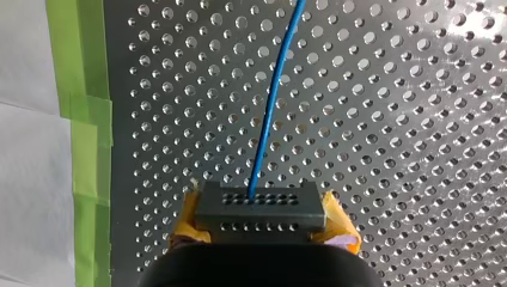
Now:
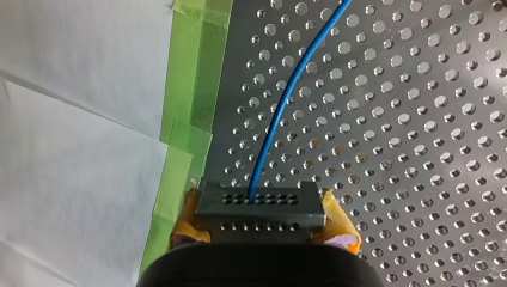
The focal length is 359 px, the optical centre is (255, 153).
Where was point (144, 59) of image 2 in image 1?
[24, 33]
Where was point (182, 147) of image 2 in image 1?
[84, 120]
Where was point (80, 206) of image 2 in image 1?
[1, 199]
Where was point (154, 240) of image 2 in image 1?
[81, 221]
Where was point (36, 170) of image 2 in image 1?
out of view
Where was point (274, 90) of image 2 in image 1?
[161, 44]
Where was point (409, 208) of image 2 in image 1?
[312, 142]
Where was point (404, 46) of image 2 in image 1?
out of view
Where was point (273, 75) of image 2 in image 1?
[157, 30]
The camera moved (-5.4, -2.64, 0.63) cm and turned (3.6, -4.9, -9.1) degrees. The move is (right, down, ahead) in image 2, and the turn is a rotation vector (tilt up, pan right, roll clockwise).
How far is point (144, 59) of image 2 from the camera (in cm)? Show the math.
Match in image 1: (24, 33)
Lens distortion: small
Corrected for the turn = (24, 33) rotated by (-3.6, 4.9, 9.1) degrees = (88, 32)
Shift in x = 88 - 144 = -56 px
Pixels from centre = 88 - 255 = -167 px
Depth = (focal length * move right - pixels from centre * move ahead) / shift = (359 * (-5.4) - (-167) * 0.63) / (-56) = (-1938.6 - (-105.21)) / (-56) = -1833.39 / (-56) = 32.7 cm
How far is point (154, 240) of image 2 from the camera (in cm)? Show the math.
Match in image 1: (81, 221)
Lens distortion: small
Corrected for the turn = (81, 221) rotated by (-3.6, 4.9, 9.1) degrees = (106, 216)
Shift in x = 106 - 154 = -48 px
Pixels from centre = 106 - 255 = -149 px
Depth = (focal length * move right - pixels from centre * move ahead) / shift = (359 * (-5.4) - (-149) * 0.63) / (-48) = (-1938.6 - (-93.87)) / (-48) = -1844.73 / (-48) = 38.4 cm
